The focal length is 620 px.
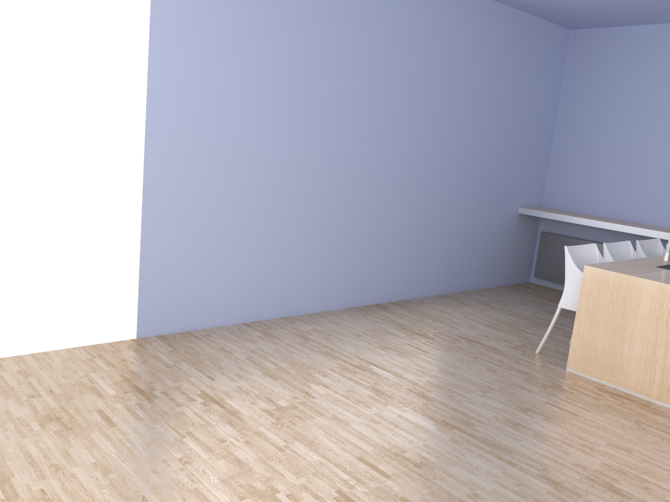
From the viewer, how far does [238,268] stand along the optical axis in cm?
429

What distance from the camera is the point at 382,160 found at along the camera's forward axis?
499 cm

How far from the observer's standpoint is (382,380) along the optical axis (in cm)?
361

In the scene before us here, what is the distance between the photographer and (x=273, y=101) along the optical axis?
4202mm

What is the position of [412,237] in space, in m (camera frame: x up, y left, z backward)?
(0.12, -0.69, -5.44)

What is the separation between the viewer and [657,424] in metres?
3.38

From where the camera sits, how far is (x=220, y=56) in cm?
387

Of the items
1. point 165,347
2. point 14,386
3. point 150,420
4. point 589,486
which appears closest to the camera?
point 589,486

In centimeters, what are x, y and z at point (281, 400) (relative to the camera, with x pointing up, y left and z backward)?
(-78, 28, -320)

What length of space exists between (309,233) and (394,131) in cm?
114

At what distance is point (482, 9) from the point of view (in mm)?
5430

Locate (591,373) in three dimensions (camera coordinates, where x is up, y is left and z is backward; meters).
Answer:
(-0.79, -1.65, -3.98)

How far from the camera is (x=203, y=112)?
3873mm

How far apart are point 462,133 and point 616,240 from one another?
1990 mm

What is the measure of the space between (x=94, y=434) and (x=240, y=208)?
6.27 feet

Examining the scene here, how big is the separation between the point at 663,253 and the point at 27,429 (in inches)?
194

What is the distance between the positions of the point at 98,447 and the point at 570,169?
5.48 metres

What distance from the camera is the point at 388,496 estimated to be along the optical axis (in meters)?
2.43

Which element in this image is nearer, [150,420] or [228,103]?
[150,420]

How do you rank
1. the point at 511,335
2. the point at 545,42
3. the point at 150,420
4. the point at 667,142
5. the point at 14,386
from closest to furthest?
the point at 150,420 → the point at 14,386 → the point at 511,335 → the point at 667,142 → the point at 545,42

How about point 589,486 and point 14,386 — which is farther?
point 14,386

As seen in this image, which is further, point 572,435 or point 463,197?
point 463,197

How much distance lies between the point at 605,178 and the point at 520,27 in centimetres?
172
